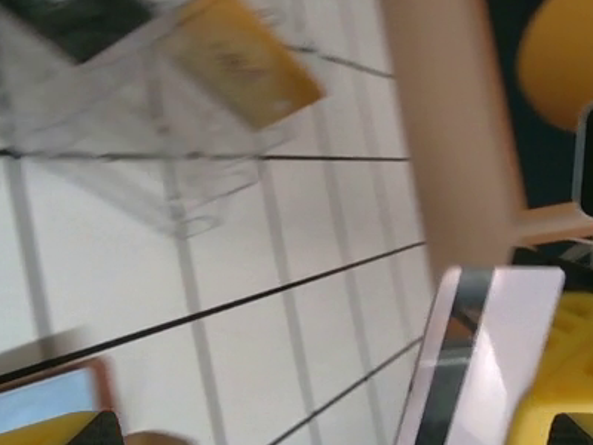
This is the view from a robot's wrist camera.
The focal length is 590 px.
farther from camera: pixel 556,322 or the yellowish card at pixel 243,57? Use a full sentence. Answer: Out of pixel 556,322 and the yellowish card at pixel 243,57, the one further from the camera is the yellowish card at pixel 243,57.
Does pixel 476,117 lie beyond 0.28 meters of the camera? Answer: Yes.
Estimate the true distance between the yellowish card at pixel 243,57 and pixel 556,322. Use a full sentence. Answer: Taking depth into account, the yellowish card at pixel 243,57 and pixel 556,322 are 0.211 meters apart.
